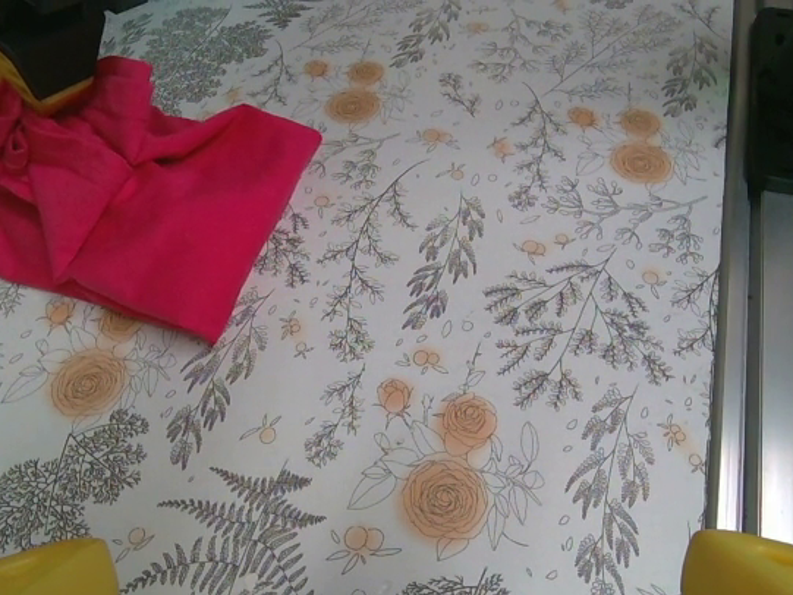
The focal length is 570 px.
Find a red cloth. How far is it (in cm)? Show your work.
Location: (132, 208)
Opposite edges: (61, 293), (127, 58)
Size in pixels = √((127 − 61)² + (293 − 58)²) = 244 px
Actual size ≈ 14.0 cm
Depth = focal length × actual size / size in pixels = 570 × 14.0 / 244 = 32.7 cm
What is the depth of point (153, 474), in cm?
27.2
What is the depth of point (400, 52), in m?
0.444
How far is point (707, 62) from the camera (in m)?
0.424
